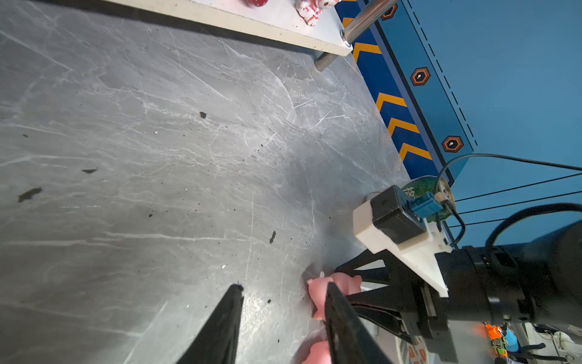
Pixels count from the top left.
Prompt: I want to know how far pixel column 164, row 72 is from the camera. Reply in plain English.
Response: The range from the camera to pixel column 164, row 72 is 0.196 m.

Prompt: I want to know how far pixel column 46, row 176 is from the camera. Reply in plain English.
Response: The range from the camera to pixel column 46, row 176 is 0.126 m.

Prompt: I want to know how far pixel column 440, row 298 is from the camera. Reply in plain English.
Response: The range from the camera to pixel column 440, row 298 is 0.183 m.

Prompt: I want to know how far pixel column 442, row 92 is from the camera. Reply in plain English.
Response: The range from the camera to pixel column 442, row 92 is 0.545 m.

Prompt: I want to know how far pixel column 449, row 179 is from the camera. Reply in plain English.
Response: The range from the camera to pixel column 449, row 179 is 0.588 m.

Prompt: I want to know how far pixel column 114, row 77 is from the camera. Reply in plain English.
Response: The range from the camera to pixel column 114, row 77 is 0.167 m.

